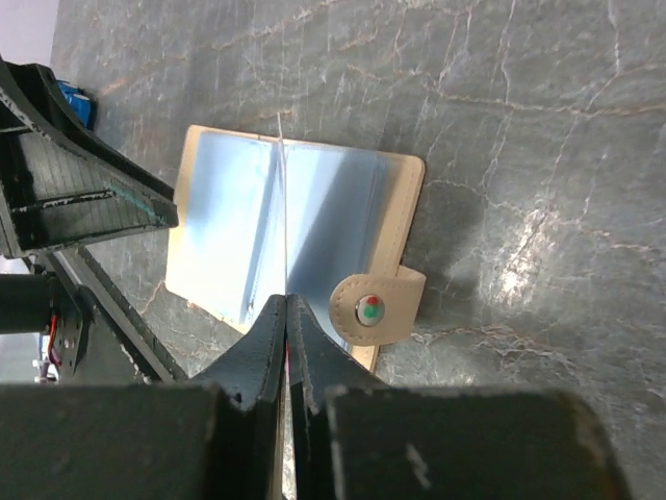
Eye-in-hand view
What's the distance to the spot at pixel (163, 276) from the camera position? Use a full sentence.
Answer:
From the lens, the spot at pixel (163, 276) is about 307 millimeters away.
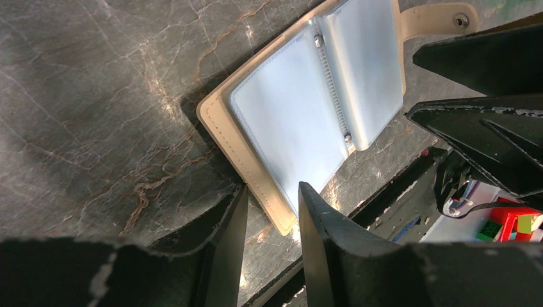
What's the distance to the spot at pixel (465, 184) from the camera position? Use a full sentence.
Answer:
From the lens, the spot at pixel (465, 184) is about 460 millimeters away.
